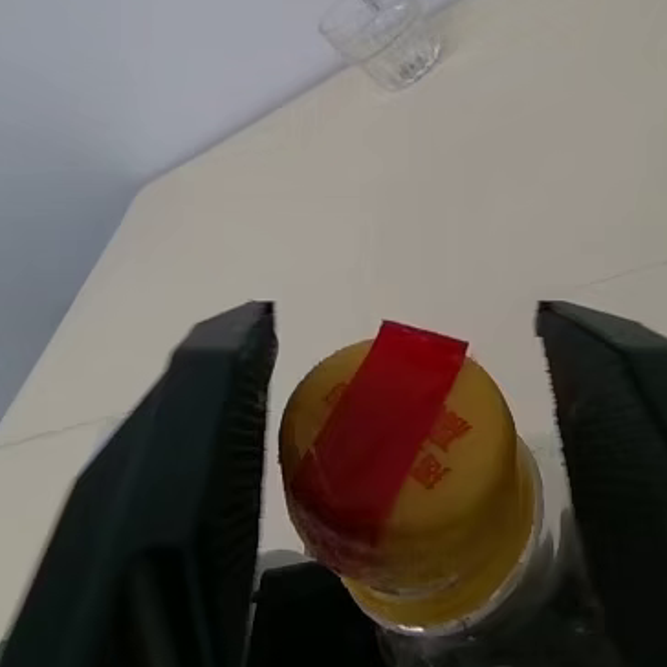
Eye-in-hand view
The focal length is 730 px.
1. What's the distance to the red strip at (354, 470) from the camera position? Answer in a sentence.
That's 7.7 cm.
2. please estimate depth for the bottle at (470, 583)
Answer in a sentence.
The camera is 8.2 cm from the bottle at (470, 583).
